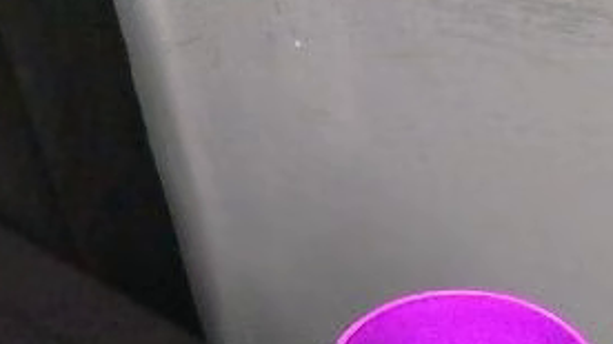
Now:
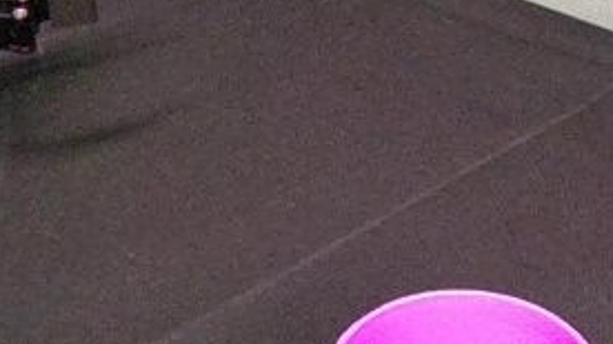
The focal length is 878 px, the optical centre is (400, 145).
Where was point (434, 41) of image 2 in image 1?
out of view
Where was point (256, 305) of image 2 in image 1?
out of view
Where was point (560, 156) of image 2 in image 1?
out of view
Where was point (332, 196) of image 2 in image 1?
out of view
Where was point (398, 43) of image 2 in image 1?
out of view
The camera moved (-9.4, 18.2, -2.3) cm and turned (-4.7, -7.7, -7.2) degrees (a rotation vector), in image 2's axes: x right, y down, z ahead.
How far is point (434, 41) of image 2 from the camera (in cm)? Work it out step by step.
Match in image 1: out of view, so can't triangulate
Estimated depth: about 50.2 cm
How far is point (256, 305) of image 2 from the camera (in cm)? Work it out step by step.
Match in image 1: out of view, so can't triangulate
Estimated depth: about 31.7 cm
